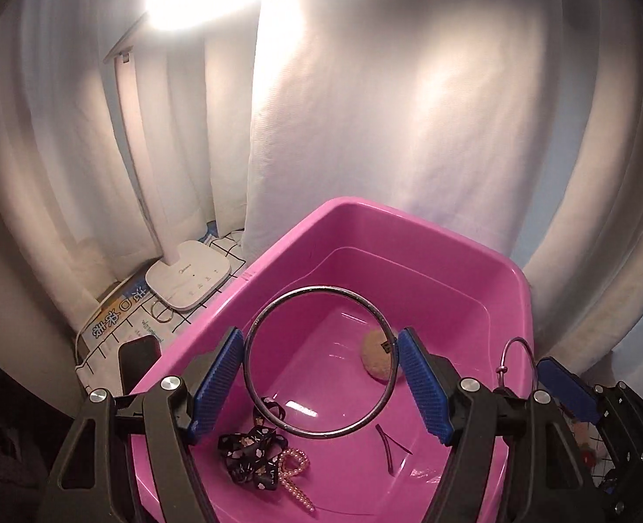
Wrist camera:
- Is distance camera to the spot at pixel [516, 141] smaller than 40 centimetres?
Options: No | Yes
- Yes
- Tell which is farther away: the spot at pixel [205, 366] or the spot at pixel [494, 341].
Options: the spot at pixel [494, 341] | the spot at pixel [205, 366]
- the spot at pixel [494, 341]
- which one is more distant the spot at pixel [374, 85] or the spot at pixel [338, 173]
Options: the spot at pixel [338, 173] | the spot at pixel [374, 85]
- the spot at pixel [338, 173]
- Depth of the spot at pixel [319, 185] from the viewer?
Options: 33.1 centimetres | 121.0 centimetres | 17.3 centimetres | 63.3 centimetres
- 33.1 centimetres
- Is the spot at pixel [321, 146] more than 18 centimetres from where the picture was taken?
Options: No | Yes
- Yes
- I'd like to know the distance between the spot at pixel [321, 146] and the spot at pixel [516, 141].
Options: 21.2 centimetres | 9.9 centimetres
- 21.2 centimetres
